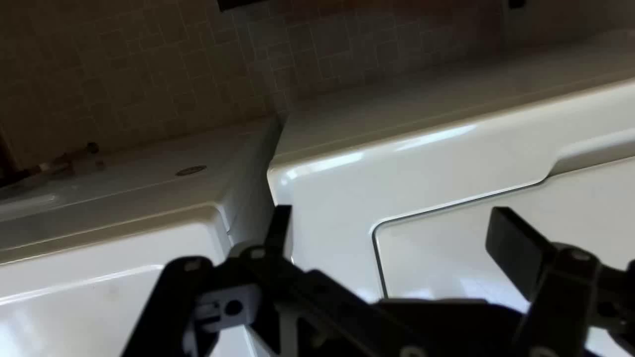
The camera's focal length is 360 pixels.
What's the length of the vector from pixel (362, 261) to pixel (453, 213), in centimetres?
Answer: 10.2 centimetres
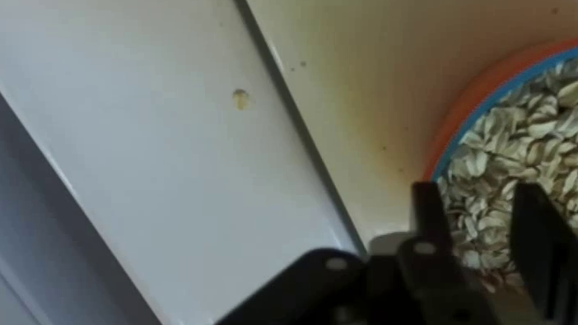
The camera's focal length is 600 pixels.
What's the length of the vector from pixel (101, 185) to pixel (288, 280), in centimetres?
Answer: 13.1 centimetres
